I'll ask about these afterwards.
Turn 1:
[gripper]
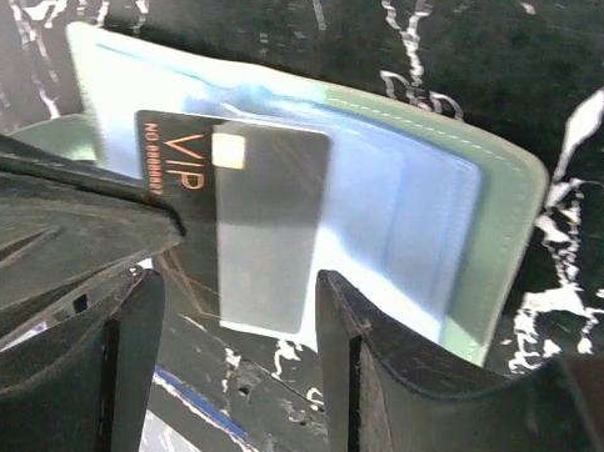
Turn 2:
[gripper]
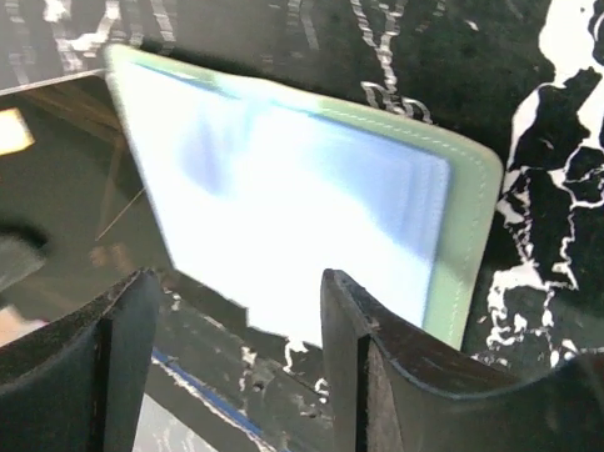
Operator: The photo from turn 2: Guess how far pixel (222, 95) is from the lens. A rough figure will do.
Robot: About 7 inches
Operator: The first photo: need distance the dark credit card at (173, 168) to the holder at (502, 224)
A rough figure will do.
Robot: About 3 inches
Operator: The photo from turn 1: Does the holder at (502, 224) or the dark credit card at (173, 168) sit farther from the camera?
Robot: The dark credit card
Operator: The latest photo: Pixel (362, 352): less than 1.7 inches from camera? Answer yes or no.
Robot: No
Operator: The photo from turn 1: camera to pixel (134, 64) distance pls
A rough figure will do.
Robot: About 7 inches
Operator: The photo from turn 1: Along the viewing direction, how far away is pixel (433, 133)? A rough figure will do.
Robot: About 5 inches
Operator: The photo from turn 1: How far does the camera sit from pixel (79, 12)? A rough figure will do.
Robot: About 7 inches
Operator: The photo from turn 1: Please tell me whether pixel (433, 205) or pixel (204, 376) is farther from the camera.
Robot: Pixel (204, 376)
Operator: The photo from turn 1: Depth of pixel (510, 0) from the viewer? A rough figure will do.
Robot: About 4 inches
